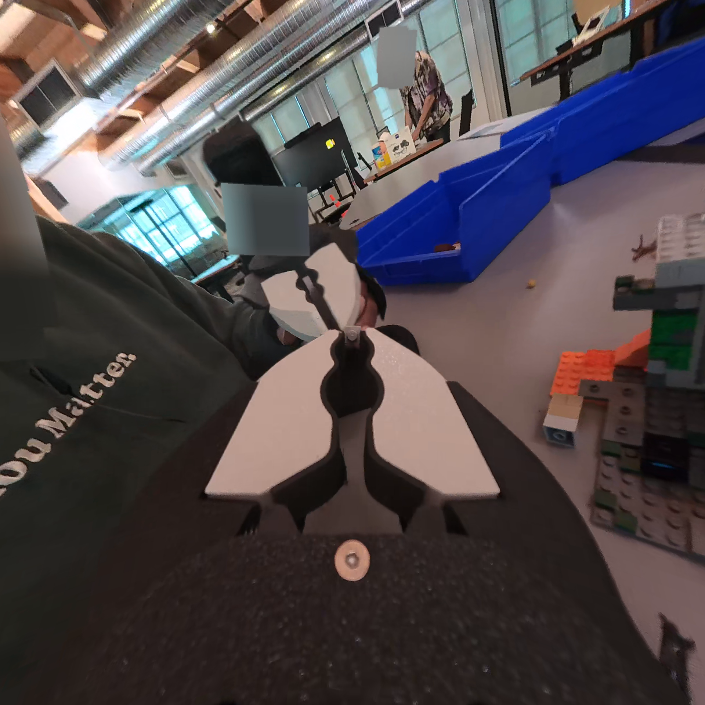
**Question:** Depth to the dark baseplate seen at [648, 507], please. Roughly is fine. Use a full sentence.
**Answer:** From the viewpoint of this photo, the dark baseplate seen at [648, 507] is 14 centimeters away.

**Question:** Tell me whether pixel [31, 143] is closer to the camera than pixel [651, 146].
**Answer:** no

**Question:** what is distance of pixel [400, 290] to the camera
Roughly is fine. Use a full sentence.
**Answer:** Seen from the camera, pixel [400, 290] lies at a depth of 49 centimeters.

